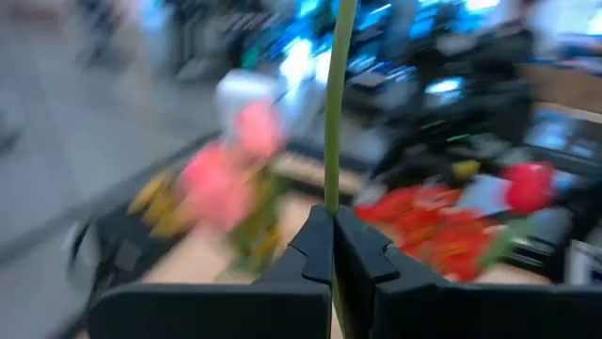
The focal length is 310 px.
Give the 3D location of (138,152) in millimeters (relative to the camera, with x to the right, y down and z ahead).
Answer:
(-1369, -171, 2521)

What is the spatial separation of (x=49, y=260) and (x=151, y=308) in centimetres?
192.7

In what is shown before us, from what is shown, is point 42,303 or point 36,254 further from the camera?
point 36,254

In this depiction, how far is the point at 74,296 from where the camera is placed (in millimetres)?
1326

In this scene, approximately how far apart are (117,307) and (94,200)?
90.46 inches

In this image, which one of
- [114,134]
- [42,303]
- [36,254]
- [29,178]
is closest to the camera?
[42,303]

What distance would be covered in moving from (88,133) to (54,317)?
1905 millimetres

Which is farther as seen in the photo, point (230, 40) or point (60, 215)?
point (230, 40)

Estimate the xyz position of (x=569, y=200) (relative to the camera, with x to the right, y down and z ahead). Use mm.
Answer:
(530, 55, 601)

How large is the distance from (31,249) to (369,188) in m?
1.718

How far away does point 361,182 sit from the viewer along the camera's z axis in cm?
86.1

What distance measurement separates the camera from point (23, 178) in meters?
1.980

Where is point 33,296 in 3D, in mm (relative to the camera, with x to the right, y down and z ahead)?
(-1162, 531, 1300)

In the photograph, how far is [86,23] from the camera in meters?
3.910

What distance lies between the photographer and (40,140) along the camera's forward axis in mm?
2403

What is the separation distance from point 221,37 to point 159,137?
6.070 feet

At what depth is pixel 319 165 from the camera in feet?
2.967

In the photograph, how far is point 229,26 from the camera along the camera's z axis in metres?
3.873

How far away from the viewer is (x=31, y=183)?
195.7cm

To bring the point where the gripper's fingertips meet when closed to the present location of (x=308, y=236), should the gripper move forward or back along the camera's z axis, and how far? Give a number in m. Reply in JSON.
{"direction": "back", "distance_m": 0.030}

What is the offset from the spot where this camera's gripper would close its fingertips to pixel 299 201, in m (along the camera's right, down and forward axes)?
(-0.019, 0.050, 0.638)

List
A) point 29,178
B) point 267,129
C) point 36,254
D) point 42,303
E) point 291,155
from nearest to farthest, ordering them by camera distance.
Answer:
point 267,129 < point 291,155 < point 42,303 < point 36,254 < point 29,178

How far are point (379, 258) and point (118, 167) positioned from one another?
2.642 metres

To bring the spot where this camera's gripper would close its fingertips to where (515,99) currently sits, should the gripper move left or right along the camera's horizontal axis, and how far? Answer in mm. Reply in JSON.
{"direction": "right", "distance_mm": 248}

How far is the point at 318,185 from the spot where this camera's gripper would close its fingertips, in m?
0.689

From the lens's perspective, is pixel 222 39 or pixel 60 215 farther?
pixel 222 39

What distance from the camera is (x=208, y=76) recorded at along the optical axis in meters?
4.158
